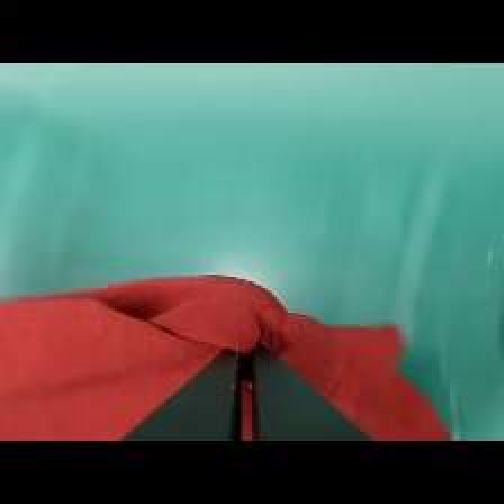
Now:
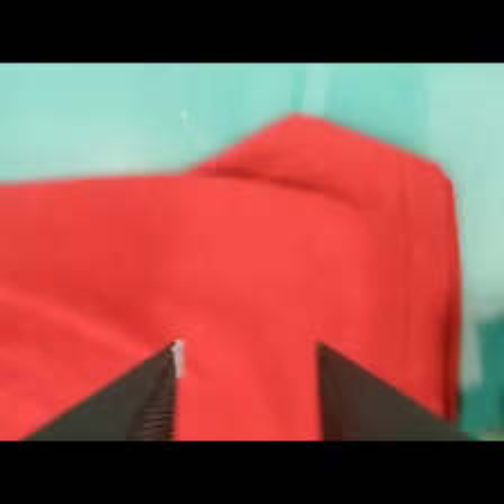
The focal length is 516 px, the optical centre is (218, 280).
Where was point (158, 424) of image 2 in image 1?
on the gripper
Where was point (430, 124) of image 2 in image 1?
out of view
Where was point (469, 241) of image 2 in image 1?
out of view
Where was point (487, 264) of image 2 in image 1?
out of view
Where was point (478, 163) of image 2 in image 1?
out of view
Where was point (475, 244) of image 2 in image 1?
out of view
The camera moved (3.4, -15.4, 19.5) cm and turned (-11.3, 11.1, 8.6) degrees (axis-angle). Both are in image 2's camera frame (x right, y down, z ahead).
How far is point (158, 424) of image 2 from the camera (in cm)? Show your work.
In image 1: it moves with the camera, so can't triangulate
Depth by eye: about 13.6 cm
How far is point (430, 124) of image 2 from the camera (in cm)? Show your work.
In image 1: out of view, so can't triangulate
Depth by eye: about 30.8 cm
